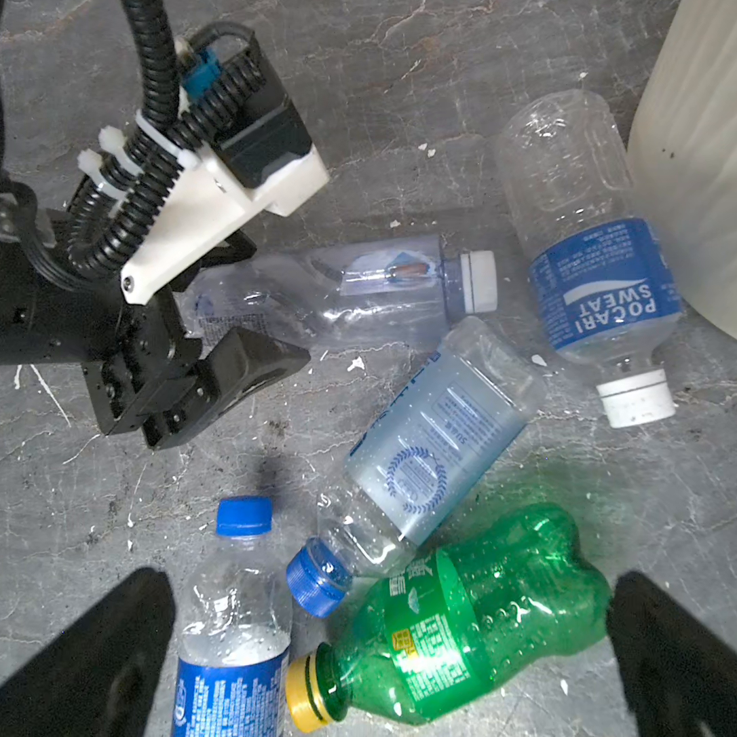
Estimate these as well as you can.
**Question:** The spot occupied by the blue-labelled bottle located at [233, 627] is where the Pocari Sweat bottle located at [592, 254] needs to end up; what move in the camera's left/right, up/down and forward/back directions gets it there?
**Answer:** left: 17.4 cm, down: 17.4 cm, forward: 1.7 cm

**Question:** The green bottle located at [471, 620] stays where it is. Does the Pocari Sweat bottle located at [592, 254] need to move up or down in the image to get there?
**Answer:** down

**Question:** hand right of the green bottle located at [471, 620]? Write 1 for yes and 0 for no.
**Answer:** 0

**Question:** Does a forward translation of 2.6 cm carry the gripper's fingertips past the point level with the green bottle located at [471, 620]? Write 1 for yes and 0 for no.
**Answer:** 0

